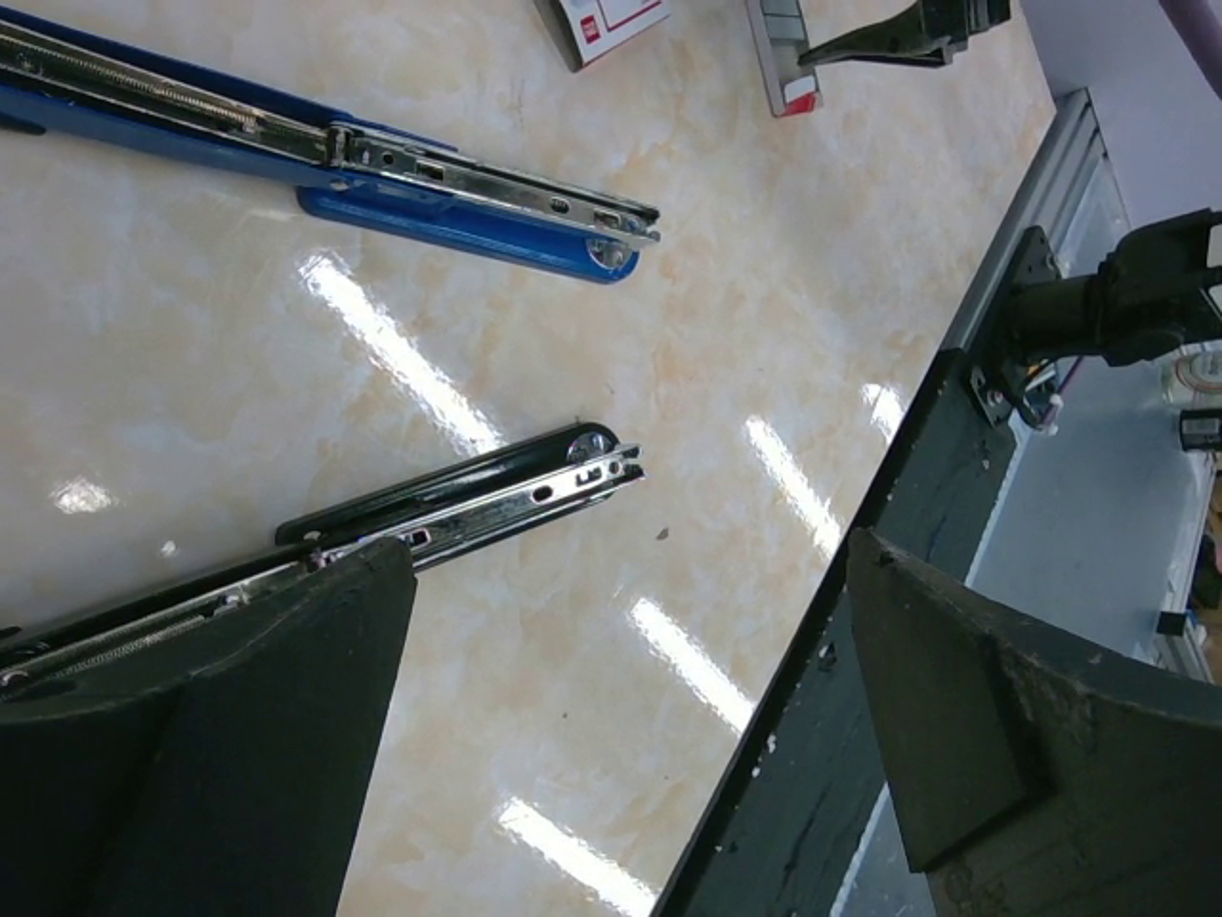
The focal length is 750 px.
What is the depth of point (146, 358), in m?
0.232
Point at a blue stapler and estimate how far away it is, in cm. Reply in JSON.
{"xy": [69, 81], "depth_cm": 20.1}
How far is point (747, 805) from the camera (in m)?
0.405
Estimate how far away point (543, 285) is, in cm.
32.8
